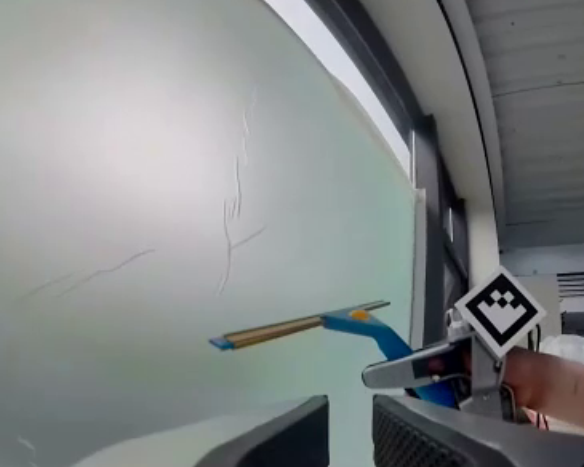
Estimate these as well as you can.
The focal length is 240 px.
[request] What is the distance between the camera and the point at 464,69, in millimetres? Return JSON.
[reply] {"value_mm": 978}
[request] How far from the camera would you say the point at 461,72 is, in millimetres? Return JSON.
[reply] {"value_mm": 959}
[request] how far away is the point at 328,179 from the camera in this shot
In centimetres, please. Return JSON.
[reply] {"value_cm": 59.8}
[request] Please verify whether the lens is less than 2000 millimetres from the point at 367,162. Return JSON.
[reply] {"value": true}
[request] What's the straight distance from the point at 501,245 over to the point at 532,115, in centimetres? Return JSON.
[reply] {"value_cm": 193.8}
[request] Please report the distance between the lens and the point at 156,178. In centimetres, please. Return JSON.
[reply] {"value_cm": 32.7}
